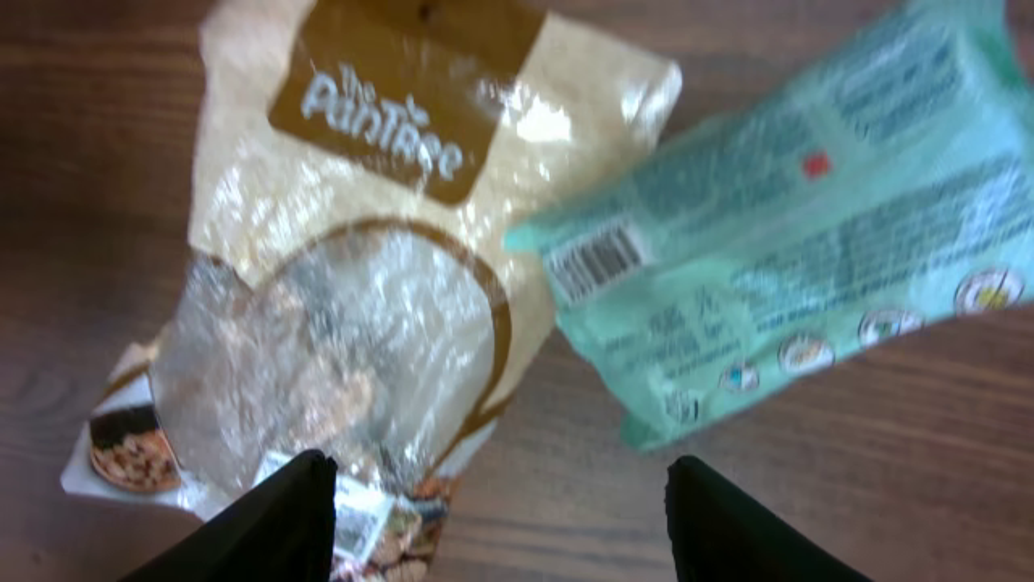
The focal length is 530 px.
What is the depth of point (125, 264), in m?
0.23
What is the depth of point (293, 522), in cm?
7.1
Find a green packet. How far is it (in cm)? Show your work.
Position in the image: (816, 228)
Opposite edges: (748, 112), (879, 341)
Apparent size = √((879 - 748)² + (341 - 112)²) = 264 px
Real size ≈ 6.2 cm
Distance from the camera = focal length · real size / apparent size = 530 · 6.2 / 264 = 12.4 cm
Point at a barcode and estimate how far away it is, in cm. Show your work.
Position in the image: (587, 265)
Opposite edges: (556, 282), (636, 242)
Apparent size = √((636 - 556)² + (282 - 242)²) = 89 px
Real size ≈ 2.6 cm
Distance from the camera = focal length · real size / apparent size = 530 · 2.6 / 89 = 15.5 cm
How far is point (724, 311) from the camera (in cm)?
13.8
